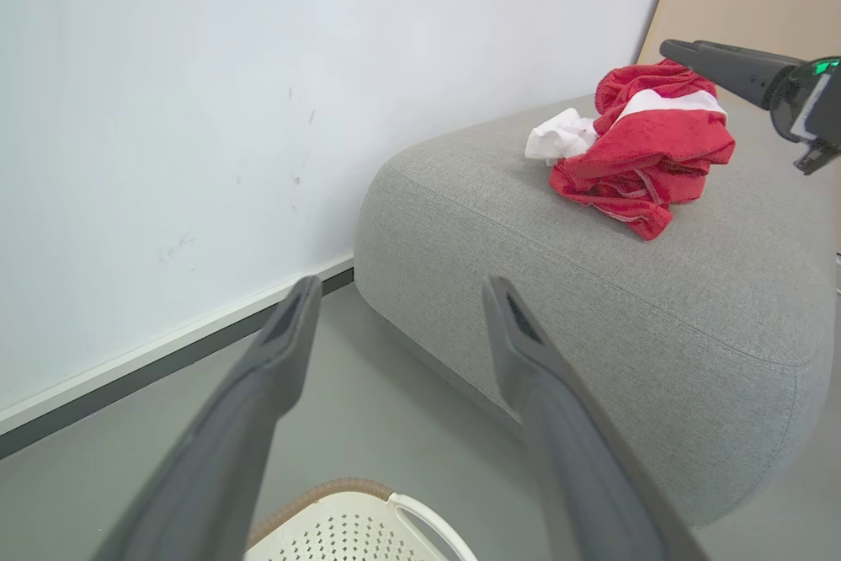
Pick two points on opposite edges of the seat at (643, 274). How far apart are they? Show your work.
Real size ≈ 51.0 cm
Edge pixels: (410, 147), (829, 376)
Size in the image = sqrt((829 - 410)^2 + (376 - 147)^2) = 477 px
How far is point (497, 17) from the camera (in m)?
0.767
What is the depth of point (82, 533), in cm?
45.4
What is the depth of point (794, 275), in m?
0.392
